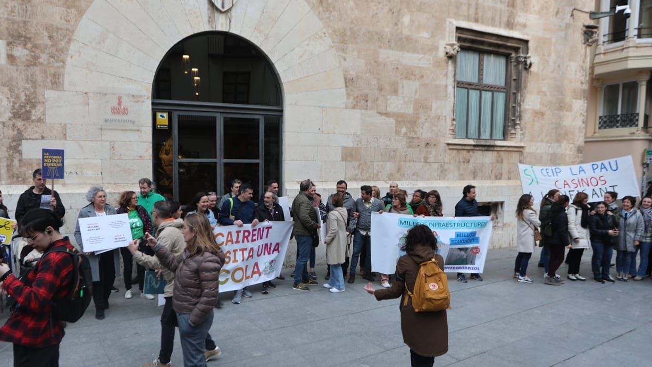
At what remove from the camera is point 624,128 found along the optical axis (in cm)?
2342

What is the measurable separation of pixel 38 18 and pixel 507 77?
1163 centimetres

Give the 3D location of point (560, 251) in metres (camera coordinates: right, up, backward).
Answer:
(4.54, -1.34, -9.30)

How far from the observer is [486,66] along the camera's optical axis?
13.3m

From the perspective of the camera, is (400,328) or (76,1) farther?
(76,1)

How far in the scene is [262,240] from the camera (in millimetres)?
7923

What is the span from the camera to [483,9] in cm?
1269

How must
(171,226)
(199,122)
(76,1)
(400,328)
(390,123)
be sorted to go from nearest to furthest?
(171,226) < (400,328) < (76,1) < (199,122) < (390,123)

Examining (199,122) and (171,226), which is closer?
(171,226)

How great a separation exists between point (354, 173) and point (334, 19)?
11.3ft

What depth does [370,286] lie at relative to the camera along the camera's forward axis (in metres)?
4.52

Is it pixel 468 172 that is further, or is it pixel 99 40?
pixel 468 172

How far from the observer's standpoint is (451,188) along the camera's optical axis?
482 inches

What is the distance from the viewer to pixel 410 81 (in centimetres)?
1160

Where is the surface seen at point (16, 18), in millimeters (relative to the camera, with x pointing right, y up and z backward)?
(-5070, 2691, -7494)

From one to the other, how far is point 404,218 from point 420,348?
4531mm

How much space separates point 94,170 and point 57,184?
64 cm

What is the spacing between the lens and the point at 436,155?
39.7 feet

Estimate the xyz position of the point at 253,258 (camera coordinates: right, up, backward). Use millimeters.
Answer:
(-1213, -1264, -7764)

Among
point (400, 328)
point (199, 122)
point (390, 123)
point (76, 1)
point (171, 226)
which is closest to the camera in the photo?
point (171, 226)

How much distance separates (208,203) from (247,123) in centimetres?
320

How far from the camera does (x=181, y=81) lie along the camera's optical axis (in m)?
9.31

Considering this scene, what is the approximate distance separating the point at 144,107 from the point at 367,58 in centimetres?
512
